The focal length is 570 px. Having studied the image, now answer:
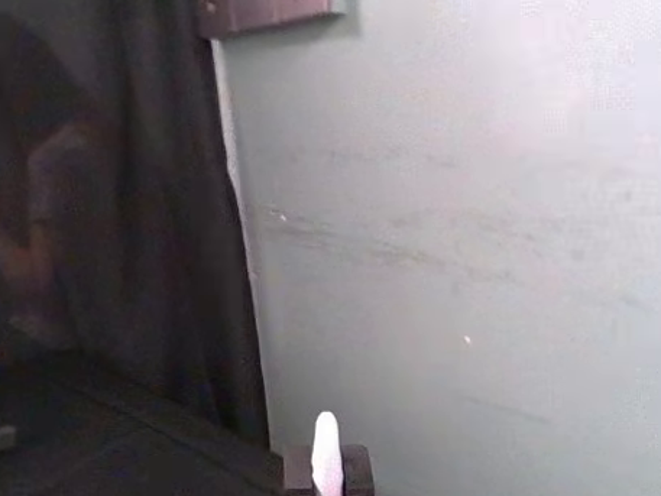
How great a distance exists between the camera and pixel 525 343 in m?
0.734

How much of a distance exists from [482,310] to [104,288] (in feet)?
1.958

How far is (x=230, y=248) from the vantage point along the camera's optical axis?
0.961m

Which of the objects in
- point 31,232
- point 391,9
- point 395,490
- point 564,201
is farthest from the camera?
point 395,490

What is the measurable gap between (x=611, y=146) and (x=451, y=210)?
198mm

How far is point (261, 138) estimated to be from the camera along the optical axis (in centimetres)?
91.7

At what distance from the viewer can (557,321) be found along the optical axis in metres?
0.700

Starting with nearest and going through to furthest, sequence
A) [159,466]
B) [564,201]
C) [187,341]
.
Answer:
[159,466], [564,201], [187,341]

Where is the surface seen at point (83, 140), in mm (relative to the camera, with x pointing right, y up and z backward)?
(-381, 165, -849)

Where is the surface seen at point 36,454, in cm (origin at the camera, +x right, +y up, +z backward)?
(-34.5, -24.4, -64.1)

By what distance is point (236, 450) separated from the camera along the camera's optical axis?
2.070ft

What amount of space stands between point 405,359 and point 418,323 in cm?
6.9

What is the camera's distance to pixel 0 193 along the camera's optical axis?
802mm

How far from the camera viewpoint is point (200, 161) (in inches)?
36.48

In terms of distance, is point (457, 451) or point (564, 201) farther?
point (457, 451)

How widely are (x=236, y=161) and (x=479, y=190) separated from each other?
427mm

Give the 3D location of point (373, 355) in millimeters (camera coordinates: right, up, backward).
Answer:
(66, -167, -894)

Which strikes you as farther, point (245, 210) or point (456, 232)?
point (245, 210)

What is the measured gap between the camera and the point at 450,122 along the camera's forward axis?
714mm

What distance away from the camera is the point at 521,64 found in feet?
2.117

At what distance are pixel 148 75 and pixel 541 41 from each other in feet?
1.868

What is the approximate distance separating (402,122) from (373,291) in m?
0.255

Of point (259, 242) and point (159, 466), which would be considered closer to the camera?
point (159, 466)
